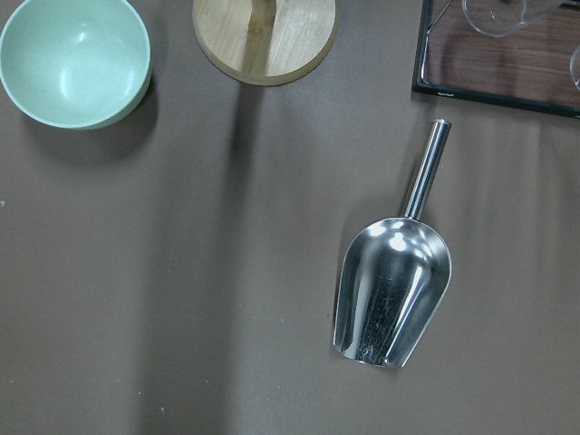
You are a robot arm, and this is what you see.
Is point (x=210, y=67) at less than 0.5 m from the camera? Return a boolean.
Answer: True
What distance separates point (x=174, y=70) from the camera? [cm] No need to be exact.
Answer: 43 cm.
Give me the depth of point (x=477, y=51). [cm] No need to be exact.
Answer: 43 cm.
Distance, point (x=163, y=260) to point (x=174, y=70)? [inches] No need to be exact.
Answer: 8 in.
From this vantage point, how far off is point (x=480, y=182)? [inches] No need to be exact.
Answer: 17 in.
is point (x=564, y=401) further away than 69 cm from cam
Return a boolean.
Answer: False
